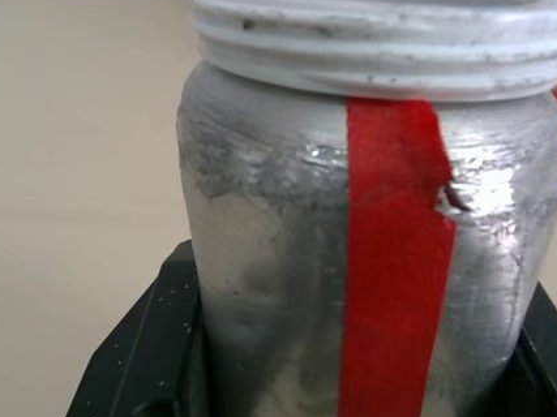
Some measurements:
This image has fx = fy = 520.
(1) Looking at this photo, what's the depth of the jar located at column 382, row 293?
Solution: ~55 mm.
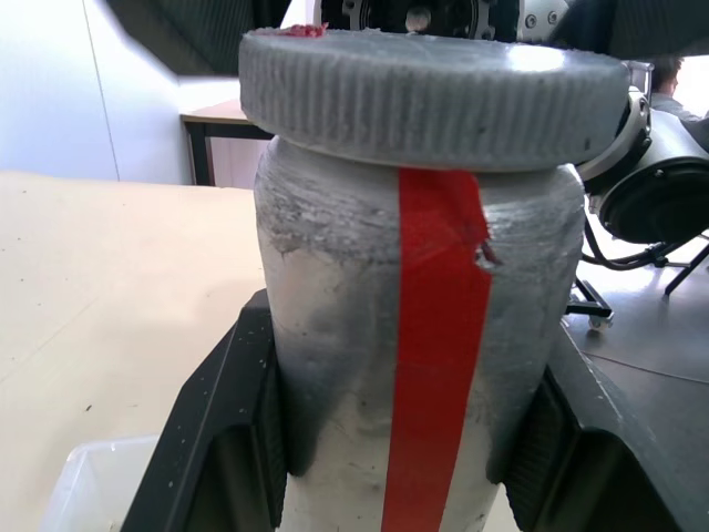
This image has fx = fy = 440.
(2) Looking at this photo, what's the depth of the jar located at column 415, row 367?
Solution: ~57 mm.
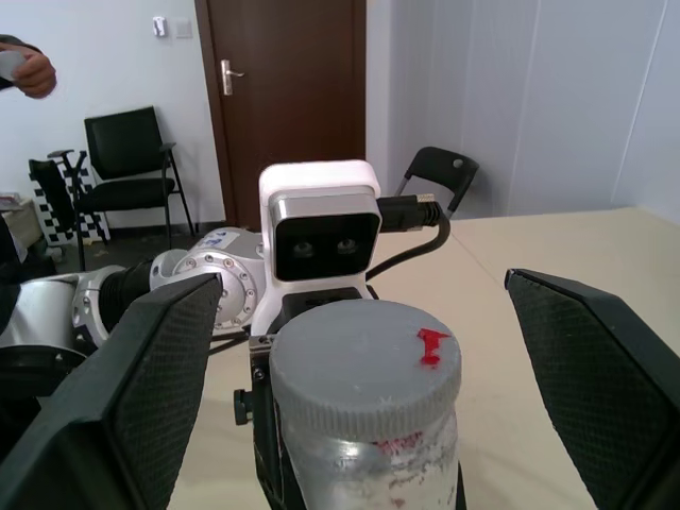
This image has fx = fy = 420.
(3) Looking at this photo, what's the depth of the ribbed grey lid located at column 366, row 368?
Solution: ~86 mm.
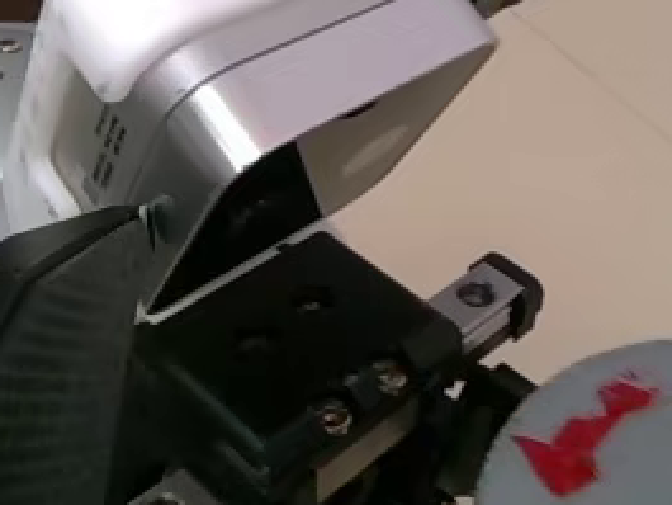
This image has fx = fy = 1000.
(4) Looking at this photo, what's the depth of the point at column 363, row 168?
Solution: ~137 mm.
